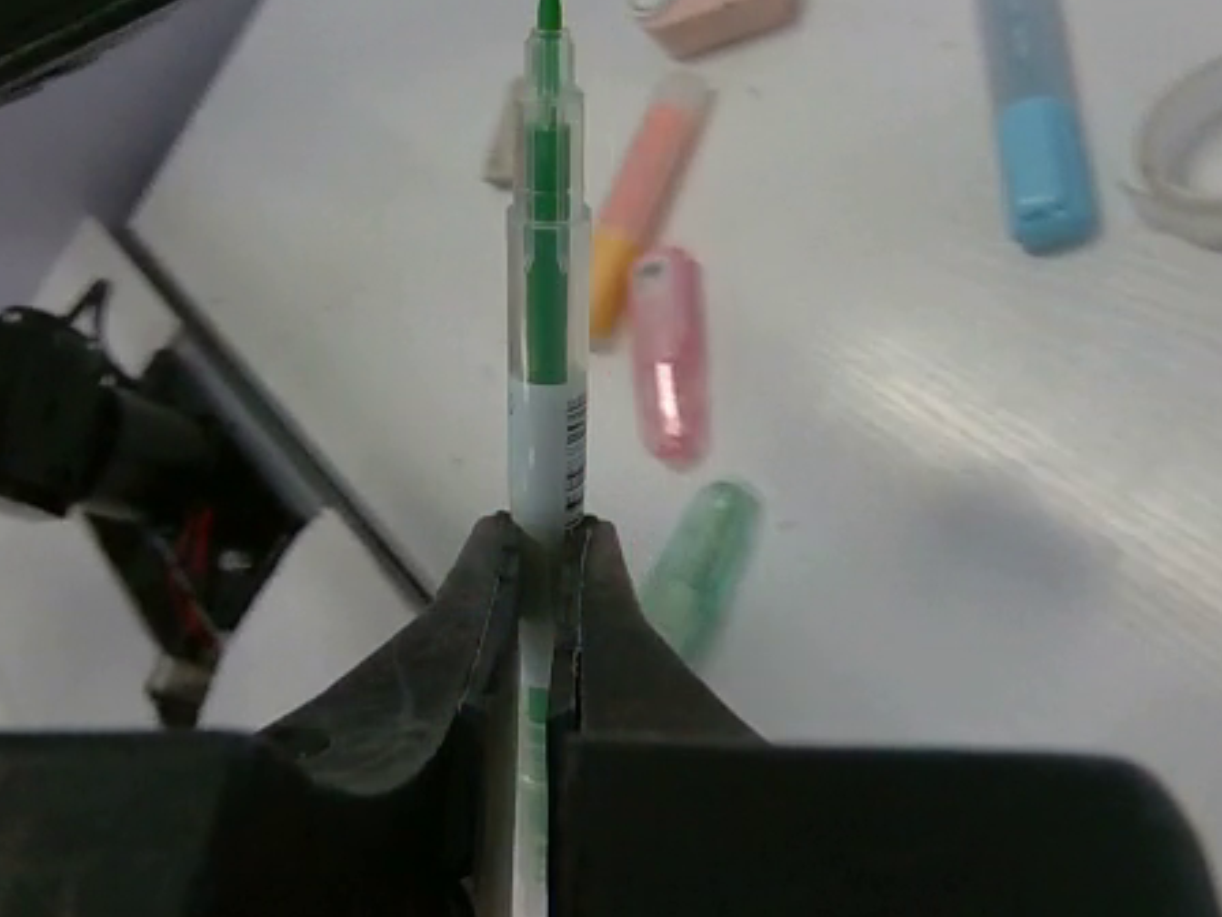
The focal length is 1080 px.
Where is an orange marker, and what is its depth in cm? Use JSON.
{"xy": [631, 216], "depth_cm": 42.6}
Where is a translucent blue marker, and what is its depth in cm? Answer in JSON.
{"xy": [1043, 156], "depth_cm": 32.4}
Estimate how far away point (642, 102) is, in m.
0.462
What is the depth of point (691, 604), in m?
0.357
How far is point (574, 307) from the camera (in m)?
0.129
